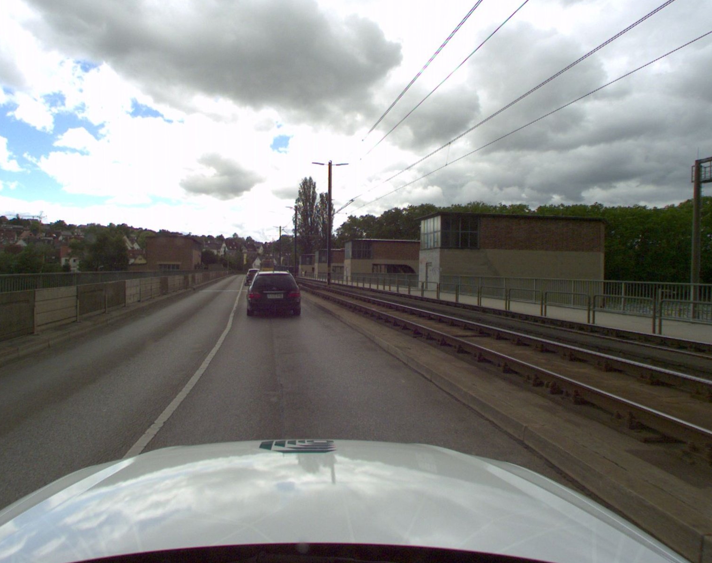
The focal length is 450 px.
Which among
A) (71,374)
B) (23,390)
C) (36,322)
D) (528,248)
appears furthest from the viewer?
(528,248)

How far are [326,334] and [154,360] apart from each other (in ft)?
13.6

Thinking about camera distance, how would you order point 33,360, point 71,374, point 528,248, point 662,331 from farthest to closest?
point 528,248
point 662,331
point 33,360
point 71,374

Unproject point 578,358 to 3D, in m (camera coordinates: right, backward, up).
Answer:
(3.43, -7.84, -1.19)

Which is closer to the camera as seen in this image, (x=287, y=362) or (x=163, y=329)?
(x=287, y=362)

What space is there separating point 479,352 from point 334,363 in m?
2.28

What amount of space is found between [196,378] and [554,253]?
32.7 meters

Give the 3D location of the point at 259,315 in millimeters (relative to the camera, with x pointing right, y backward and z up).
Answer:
(-3250, -14676, -1112)

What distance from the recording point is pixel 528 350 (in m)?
8.64

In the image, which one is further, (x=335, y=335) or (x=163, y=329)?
(x=163, y=329)

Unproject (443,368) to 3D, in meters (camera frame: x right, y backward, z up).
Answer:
(1.15, -6.54, -1.18)

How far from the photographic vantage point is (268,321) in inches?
517

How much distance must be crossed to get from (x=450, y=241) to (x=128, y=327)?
25085 millimetres

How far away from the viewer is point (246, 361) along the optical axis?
24.7ft

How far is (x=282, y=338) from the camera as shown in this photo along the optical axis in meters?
9.79

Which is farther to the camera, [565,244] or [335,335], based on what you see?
[565,244]

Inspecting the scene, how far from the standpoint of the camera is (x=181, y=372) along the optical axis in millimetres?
6565

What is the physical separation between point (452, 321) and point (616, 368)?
5.44 metres

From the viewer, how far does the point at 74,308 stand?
1035 centimetres

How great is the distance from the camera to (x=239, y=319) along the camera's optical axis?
532 inches

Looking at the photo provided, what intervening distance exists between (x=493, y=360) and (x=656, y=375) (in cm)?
193

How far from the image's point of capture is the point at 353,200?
35.4m

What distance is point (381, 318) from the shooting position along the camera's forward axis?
13.3 metres
